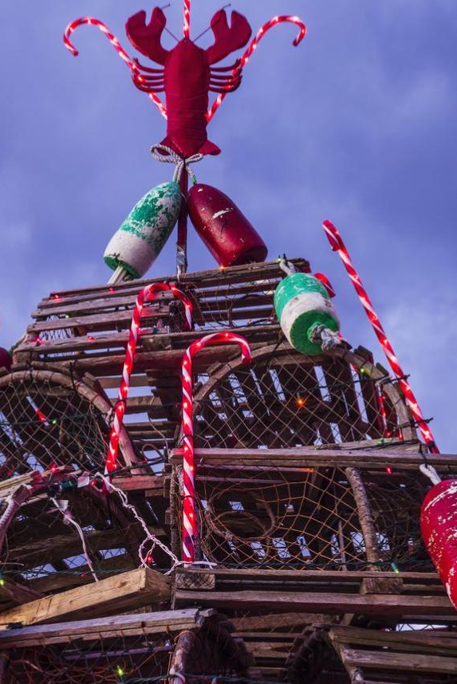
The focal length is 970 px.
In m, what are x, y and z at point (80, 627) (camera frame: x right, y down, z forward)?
(-0.73, 1.42, 4.76)

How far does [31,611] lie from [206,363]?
121 inches

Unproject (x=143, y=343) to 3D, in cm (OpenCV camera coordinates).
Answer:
(-69, 1, 786)

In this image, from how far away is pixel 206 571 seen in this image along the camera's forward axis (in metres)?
5.11

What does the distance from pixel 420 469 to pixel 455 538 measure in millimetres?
1041

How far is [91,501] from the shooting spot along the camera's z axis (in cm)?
611

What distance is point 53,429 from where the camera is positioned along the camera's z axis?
295 inches

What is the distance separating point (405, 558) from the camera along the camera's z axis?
5689mm

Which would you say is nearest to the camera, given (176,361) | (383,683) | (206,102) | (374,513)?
(383,683)

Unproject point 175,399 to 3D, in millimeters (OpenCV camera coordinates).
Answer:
(-486, 533, 8879)

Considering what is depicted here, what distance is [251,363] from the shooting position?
24.3ft

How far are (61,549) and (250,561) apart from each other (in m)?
1.96

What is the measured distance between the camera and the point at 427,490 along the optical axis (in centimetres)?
607

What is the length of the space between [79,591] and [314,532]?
204 cm

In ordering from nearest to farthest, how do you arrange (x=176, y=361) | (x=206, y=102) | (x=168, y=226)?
1. (x=176, y=361)
2. (x=168, y=226)
3. (x=206, y=102)

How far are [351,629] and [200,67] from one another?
825cm

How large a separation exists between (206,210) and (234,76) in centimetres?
339

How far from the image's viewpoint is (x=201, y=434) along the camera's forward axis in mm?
7128

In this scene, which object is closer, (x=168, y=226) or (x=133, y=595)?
(x=133, y=595)

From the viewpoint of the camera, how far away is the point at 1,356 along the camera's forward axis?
26.6 ft

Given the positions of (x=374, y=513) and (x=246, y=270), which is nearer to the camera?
(x=374, y=513)

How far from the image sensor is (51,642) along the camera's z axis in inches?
189

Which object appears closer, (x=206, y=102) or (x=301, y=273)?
(x=301, y=273)
